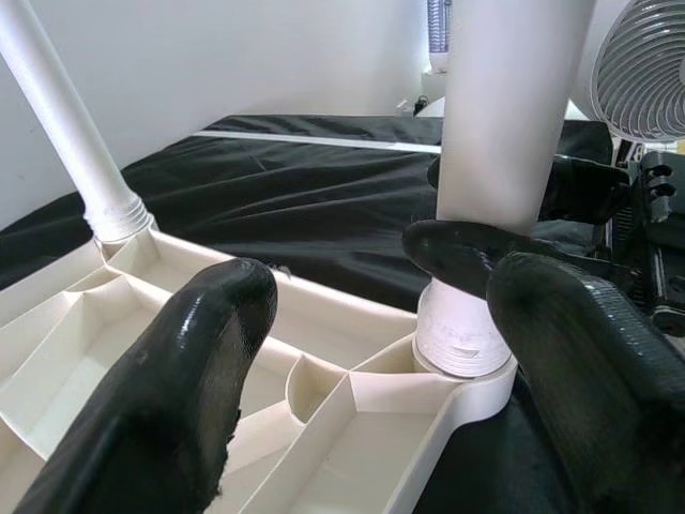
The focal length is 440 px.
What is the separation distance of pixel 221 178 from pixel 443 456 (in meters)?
0.424

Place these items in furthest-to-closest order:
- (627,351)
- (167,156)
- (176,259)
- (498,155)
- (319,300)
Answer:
1. (167,156)
2. (176,259)
3. (319,300)
4. (498,155)
5. (627,351)

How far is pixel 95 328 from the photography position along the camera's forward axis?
291mm

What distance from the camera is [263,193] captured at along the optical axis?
0.474 m

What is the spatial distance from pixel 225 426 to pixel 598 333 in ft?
0.198

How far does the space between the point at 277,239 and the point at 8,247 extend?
0.271m

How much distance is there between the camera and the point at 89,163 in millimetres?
332

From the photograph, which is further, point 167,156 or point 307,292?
point 167,156

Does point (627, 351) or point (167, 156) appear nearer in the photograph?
point (627, 351)

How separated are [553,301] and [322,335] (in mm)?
208

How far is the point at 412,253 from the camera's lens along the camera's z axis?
0.172m

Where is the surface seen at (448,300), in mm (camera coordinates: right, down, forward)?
(45, 19, 190)

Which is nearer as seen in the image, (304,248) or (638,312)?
(638,312)

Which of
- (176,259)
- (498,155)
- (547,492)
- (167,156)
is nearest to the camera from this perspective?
(498,155)

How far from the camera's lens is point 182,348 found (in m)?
0.063

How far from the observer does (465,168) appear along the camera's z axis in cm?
15.4

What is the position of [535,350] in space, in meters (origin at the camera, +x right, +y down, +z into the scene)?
(0.035, 0.017, 0.081)

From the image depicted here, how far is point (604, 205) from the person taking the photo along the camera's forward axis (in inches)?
8.15

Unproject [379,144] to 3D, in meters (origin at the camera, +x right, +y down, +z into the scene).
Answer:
(0.045, -0.151, 0.583)

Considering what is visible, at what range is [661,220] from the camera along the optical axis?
16.2cm

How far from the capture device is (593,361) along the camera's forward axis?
0.066m

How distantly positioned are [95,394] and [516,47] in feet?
0.446

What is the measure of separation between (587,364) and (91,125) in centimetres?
37.0
